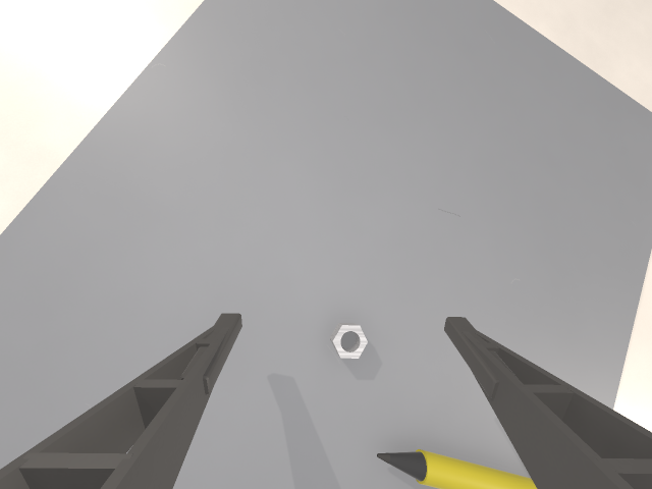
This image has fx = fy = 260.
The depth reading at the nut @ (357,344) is 13.6 cm.
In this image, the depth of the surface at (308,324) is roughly 13.9 cm.
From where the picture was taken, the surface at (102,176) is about 13.1 cm away.
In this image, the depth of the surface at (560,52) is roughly 20.1 cm.
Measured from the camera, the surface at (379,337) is 14.4 cm away.
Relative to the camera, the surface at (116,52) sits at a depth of 14.3 cm.
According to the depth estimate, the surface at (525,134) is 18.3 cm from the camera.
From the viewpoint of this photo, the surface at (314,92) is 15.9 cm away.
